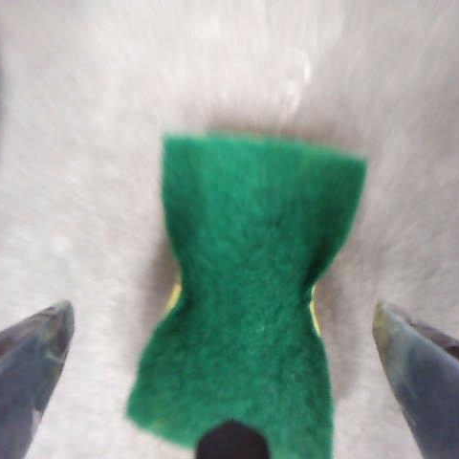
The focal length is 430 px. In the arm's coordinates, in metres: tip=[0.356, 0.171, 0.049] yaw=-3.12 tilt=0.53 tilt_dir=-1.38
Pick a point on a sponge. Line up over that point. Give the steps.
Sponge: pixel (246, 336)
Spot straight below the gripper: (225, 311)
Error right in the picture ≈ 0.007 m
Error up in the picture ≈ -0.007 m
Picture right, in the arm's axes = (cos(yaw), sin(yaw)) = (cos(-3.12), sin(-3.12)) = (-1.000, -0.022)
Picture up, in the arm's axes = (-sin(yaw), cos(yaw)) = (0.022, -1.000)
Move = error right * picture right + error up * picture up = 0.007 * (-1.000, -0.022) + (-0.007) * (0.022, -1.000) = (-0.007, 0.007) m
Target = tip + move = (0.356, 0.171) + (-0.007, 0.007) = (0.349, 0.178) m
Length of the move = sqrt((-0.007)^2 + 0.007^2) = 0.010 m
Lined up to begin with (within 0.02 m)? 0.010 < 0.02, so yes
